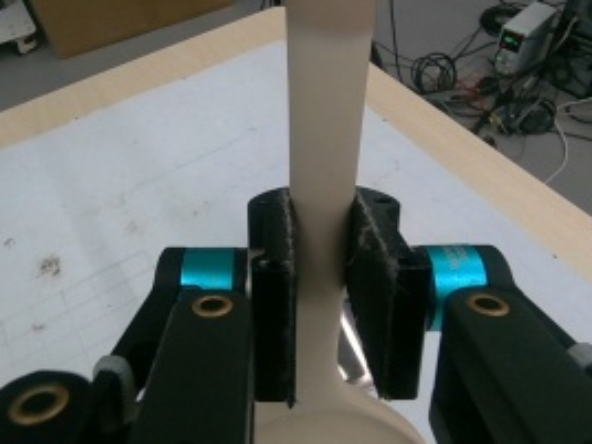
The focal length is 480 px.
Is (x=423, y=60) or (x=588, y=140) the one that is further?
(x=423, y=60)

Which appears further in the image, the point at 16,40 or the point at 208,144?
the point at 16,40

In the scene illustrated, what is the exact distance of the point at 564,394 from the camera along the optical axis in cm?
5.3

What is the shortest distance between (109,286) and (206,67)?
0.322 m

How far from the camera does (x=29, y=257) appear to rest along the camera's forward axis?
1.285ft

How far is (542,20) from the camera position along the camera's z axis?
4.941ft

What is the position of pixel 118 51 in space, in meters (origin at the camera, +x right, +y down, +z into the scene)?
(-0.695, -0.664, 1.819)

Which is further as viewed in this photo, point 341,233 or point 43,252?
point 43,252

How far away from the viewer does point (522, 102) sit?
149.2 centimetres

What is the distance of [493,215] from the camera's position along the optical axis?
40.5 cm

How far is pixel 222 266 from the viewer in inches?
3.25

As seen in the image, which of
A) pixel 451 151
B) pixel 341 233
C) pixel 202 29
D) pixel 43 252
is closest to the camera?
pixel 341 233

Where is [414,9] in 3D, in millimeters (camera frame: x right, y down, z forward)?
(472, -852, 1933)

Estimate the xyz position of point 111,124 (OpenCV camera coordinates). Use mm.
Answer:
(-196, -103, 497)

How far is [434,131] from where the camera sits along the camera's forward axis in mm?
488

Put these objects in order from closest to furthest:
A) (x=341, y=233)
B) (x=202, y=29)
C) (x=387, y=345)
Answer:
(x=387, y=345) < (x=341, y=233) < (x=202, y=29)

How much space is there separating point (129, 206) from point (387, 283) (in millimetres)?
384

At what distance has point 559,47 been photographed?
58.33 inches

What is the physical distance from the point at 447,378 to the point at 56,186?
0.451 metres

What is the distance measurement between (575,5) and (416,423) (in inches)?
58.95

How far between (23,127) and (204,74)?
0.701 feet

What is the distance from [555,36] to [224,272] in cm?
171.1

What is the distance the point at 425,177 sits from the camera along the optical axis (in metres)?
0.434
